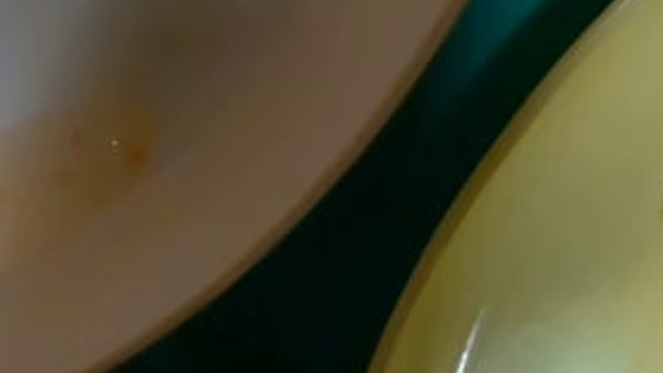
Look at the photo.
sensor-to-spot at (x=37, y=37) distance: 8.2cm.
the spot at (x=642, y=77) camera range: 8.2cm.
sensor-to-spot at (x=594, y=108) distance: 8.3cm.
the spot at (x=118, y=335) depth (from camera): 8.0cm.
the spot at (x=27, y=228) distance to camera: 8.7cm.
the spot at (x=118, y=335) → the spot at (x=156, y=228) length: 1.2cm.
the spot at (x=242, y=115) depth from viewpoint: 8.2cm.
